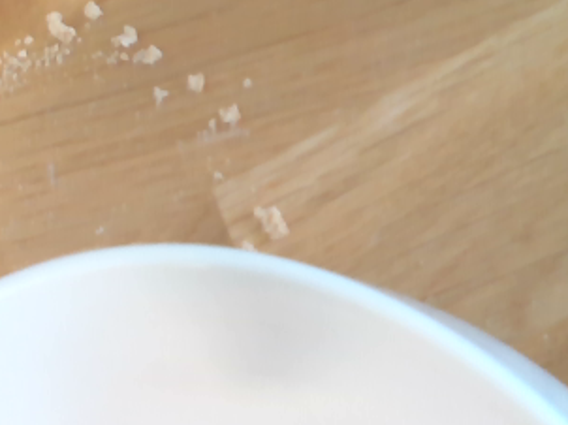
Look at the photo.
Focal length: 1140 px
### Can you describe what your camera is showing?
I see a light wooden surface with pale crumbs scattered mostly towards the upper left. A smooth white object with a curved rim, possibly a bowl or plate, fills the bottom of the view. The picture is a little blurry.

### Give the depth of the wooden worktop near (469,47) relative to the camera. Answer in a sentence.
That's 213 millimetres.

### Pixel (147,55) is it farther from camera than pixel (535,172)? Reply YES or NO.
YES.

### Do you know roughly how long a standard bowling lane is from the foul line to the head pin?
It's about 18 metres, or 60 feet.

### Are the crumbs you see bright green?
No, they're pale beige.

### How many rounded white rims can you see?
Just one.

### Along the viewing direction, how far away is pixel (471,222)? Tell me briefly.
208 millimetres from the camera.

